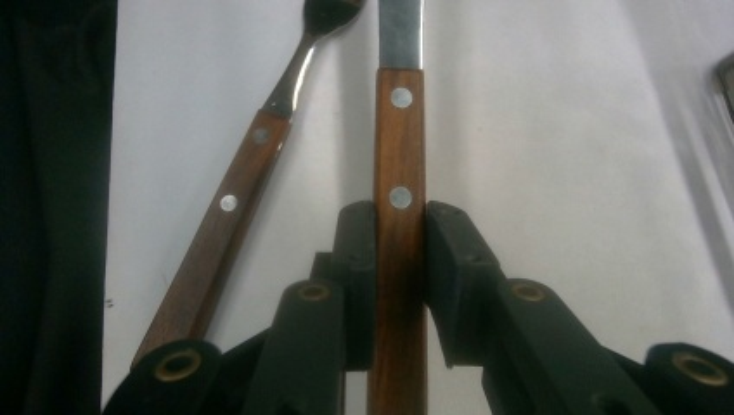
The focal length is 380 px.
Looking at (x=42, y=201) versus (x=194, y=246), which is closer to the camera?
(x=194, y=246)

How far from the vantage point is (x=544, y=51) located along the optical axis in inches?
6.17

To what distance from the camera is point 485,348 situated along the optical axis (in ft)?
0.234

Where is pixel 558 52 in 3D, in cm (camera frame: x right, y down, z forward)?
(8.0, -6.5, 15.7)

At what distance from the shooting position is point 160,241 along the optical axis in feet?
0.447

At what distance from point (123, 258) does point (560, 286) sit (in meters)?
0.157

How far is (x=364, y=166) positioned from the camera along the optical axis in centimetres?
14.4

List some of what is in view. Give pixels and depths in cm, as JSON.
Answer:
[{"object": "knife handle", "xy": [399, 137], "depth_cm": 9.1}, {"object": "fork", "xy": [250, 163], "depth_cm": 13.4}]

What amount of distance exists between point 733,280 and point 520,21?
128mm

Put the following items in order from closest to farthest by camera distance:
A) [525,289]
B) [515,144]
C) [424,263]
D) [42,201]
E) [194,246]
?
[525,289], [424,263], [194,246], [515,144], [42,201]

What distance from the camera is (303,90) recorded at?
15.1cm

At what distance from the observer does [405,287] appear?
88 millimetres

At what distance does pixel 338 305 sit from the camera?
0.063m

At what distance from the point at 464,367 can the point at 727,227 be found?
11.3 centimetres

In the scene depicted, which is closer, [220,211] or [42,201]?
[220,211]

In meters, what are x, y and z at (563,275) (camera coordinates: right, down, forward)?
(0.071, 0.025, 0.135)

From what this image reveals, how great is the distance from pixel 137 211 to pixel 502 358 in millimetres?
133

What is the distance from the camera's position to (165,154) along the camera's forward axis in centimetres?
14.4
